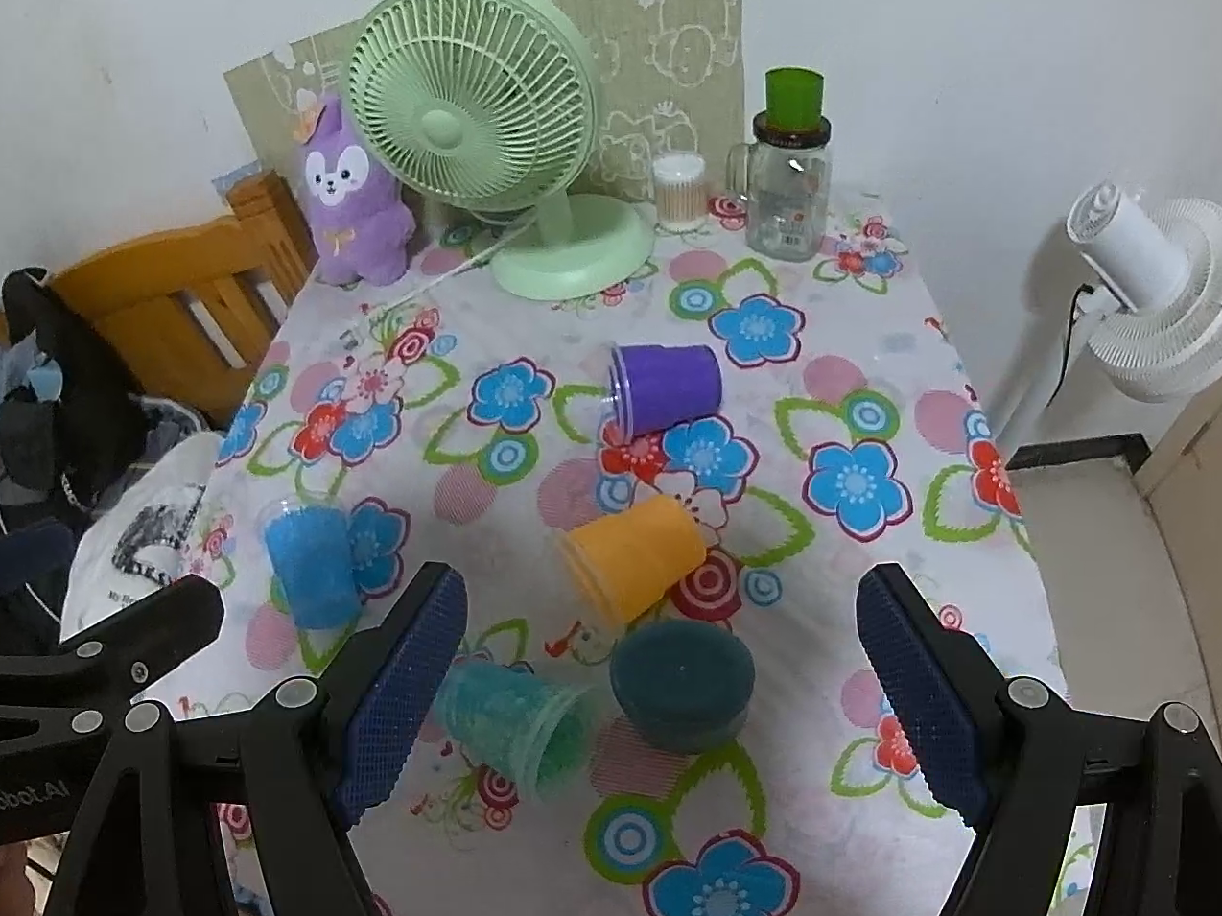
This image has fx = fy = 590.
Q1. How wide does the hand have to open to take the orange plastic cup at pixel x=634, y=557? [m] A rough figure will do.
A1. about 0.06 meters

Q2. Between the green lid at pixel x=794, y=101 and the translucent teal textured cup at pixel x=517, y=723, what's the distance? [m] A rough figure will do.
A2. about 0.51 meters

Q3. At what distance from the camera does the dark teal opaque plastic cup at pixel x=682, y=685 appear? [m] A rough figure will do.
A3. about 0.23 meters

Q4. The small cotton-swab container and the translucent teal textured cup at pixel x=517, y=723: which is further from the camera?
A4. the small cotton-swab container

